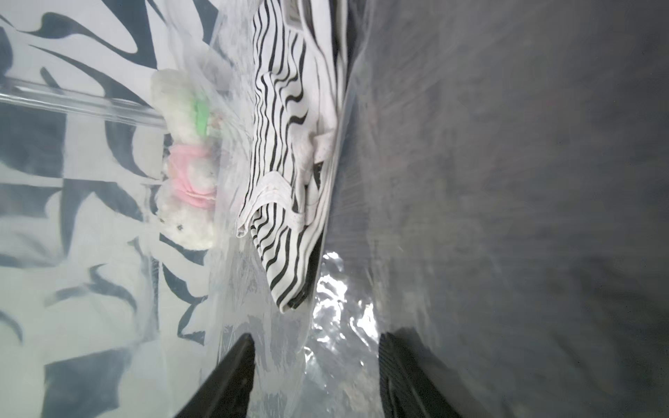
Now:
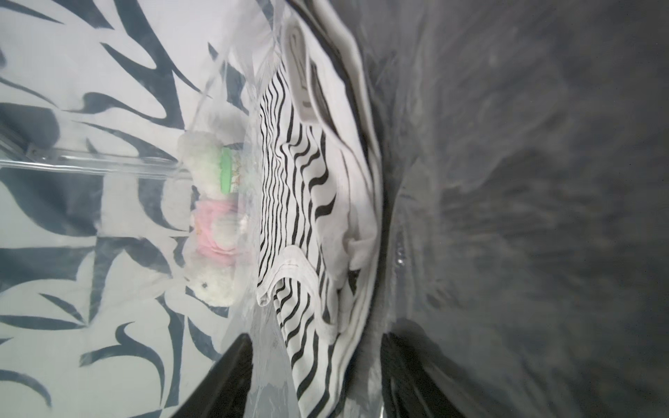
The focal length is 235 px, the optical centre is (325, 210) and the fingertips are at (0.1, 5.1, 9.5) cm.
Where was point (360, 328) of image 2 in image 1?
[323, 218]
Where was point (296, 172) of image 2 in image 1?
[275, 99]
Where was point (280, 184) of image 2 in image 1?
[260, 119]
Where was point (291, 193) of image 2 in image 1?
[270, 123]
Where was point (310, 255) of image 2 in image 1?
[286, 172]
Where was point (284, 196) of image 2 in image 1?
[263, 129]
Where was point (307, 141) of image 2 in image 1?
[288, 68]
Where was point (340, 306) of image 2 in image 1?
[307, 200]
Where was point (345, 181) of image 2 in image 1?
[316, 93]
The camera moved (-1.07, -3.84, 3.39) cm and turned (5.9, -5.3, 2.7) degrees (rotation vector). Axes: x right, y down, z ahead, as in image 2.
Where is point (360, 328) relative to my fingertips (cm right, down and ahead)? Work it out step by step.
Same point in image 1: (323, 218)
Lens distortion: small, but non-square pixels can throw off triangulation
Depth by eye ≈ 10.9 cm
Right of the camera ≈ 1.6 cm
Down from the camera ≈ 5.1 cm
Offset = (right, down, depth) − fingertips = (1.6, 5.1, 10.9) − (0.1, 5.1, 9.5) = (1.5, 0.0, 1.4) cm
Between the fingers? maybe
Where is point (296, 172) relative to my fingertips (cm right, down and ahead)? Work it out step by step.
Same point in image 1: (275, 99)
Lens distortion: small, but non-square pixels can throw off triangulation
Depth by eye ≈ 15.5 cm
Right of the camera ≈ -1.9 cm
Down from the camera ≈ -2.3 cm
Offset = (right, down, depth) − fingertips = (-1.9, -2.3, 15.5) − (0.1, 5.1, 9.5) = (-2.0, -7.4, 6.0) cm
Between the fingers? no
